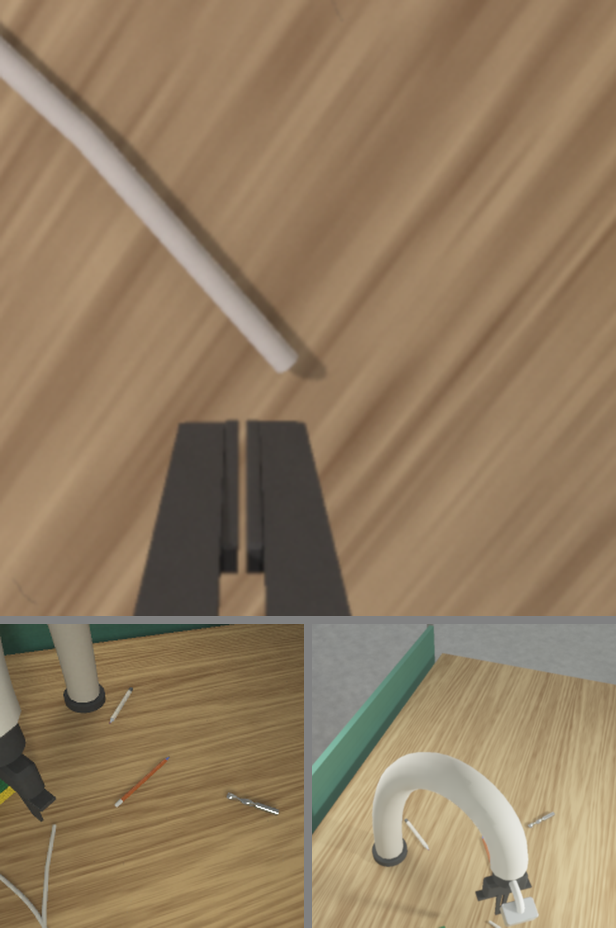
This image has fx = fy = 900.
i need the depth for the point at (526, 384)
A rough figure will do. Reply in plain English.
Roughly 0.22 m from the viewpoint.
What is the distance between the camera and the point at (106, 411)? A rough figure will do. Reply in plain English.
The camera is 0.21 m from the point at (106, 411).
If you measured straight from the point at (344, 106) to the point at (595, 294) with a ruler, what would you get? A rough figure will do. Reply in plain English.
Around 0.07 m, point to point.
Tell me if the point at (595, 294) is nearer to the camera than 0.49 m. Reply YES or NO.
YES
does the point at (82, 76) sit closer to the lens than the point at (415, 548) does
Reply YES or NO.
YES
